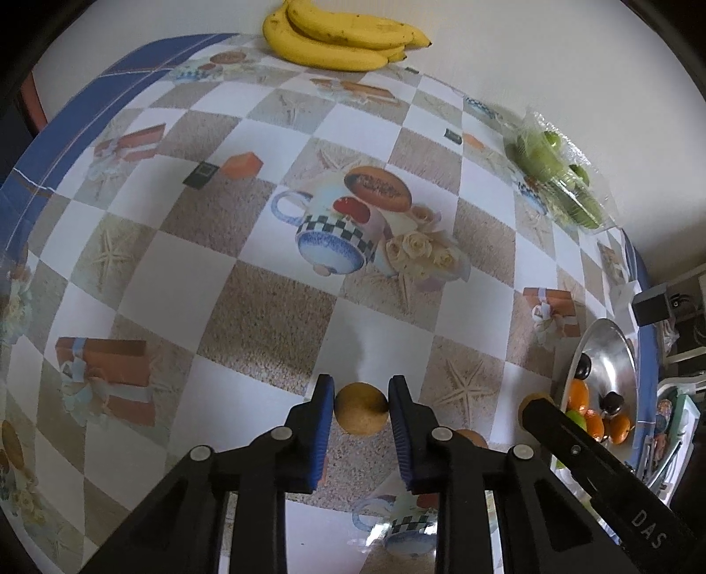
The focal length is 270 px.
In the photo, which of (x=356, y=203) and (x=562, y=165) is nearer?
(x=356, y=203)

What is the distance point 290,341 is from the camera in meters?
0.148

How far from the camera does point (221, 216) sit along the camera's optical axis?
6.08 inches

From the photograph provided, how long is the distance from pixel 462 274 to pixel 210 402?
0.186 meters

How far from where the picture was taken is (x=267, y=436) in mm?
78

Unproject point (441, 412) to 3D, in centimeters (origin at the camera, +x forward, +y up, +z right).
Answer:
(15.9, -6.5, 5.3)

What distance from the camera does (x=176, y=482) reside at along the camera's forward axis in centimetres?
5.2

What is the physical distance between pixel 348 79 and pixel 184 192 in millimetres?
228

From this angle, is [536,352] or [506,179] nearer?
[536,352]

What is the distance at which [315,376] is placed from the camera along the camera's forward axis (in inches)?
5.77

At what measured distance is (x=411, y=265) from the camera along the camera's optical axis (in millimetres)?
179

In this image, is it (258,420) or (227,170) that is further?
(227,170)

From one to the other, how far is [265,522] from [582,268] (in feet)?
1.222

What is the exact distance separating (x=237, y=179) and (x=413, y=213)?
0.132 metres

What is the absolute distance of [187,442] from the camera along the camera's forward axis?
117 mm

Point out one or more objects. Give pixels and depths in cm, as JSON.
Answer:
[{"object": "small yellowish round fruit", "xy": [361, 409], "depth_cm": 11.9}, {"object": "checked tablecloth", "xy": [265, 309], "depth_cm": 14.9}]

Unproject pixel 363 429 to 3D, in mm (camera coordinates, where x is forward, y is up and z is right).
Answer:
(120, -56, 3)

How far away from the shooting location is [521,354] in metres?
0.187
